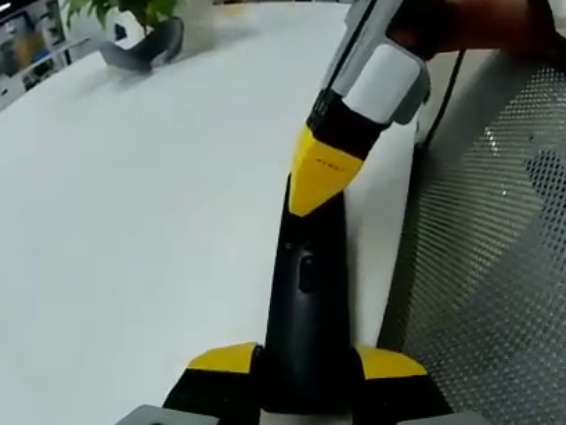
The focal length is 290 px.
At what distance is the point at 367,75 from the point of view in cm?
10.3

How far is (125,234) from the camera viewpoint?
7.36 inches

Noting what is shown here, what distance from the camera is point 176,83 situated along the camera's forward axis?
387mm

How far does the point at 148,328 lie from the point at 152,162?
15.7 cm

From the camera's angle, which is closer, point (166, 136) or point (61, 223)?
point (61, 223)

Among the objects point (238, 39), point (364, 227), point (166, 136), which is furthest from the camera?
point (238, 39)

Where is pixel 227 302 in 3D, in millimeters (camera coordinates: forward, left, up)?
(149, 30, -48)

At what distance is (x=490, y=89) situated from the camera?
0.150 metres

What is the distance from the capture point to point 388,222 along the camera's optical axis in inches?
6.88

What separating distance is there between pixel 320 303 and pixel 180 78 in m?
0.415

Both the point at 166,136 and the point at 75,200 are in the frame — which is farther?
the point at 166,136

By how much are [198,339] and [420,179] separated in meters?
0.184

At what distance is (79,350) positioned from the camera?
0.412ft

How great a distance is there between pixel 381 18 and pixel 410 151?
150 mm

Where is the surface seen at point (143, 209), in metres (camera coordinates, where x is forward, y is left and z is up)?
(0.203, 0.106, 0.001)

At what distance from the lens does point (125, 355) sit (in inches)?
5.00

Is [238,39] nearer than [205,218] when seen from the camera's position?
No

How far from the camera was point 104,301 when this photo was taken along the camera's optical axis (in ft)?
0.493

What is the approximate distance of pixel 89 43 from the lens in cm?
201.5

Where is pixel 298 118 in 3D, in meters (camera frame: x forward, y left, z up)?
(0.278, -0.014, 0.092)

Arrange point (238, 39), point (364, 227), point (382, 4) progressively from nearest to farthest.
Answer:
point (382, 4) → point (364, 227) → point (238, 39)

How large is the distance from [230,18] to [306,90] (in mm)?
449

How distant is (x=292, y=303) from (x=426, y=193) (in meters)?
0.129
